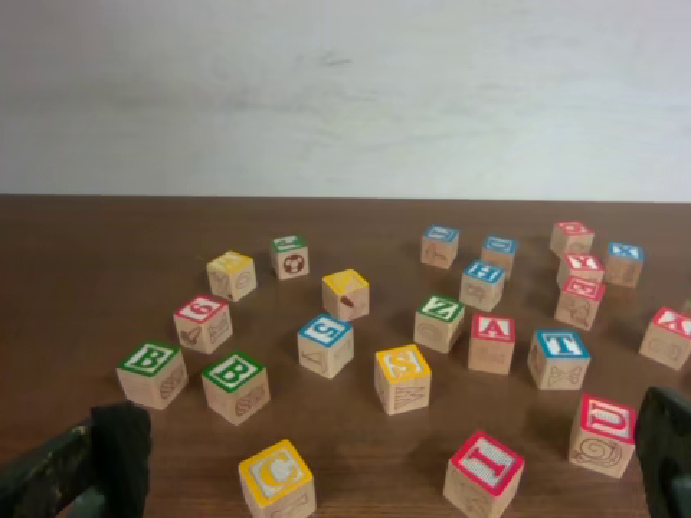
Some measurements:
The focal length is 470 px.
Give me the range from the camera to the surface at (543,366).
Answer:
31.6 centimetres.
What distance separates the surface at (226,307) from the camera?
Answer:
37.0 centimetres.
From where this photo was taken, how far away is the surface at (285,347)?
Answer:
37.0 centimetres.
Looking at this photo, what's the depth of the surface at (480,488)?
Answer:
22.7 centimetres.
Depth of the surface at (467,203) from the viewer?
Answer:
60.5 centimetres.
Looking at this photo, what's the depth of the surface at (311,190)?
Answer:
62.2 centimetres.
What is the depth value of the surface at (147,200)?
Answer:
62.8 centimetres.
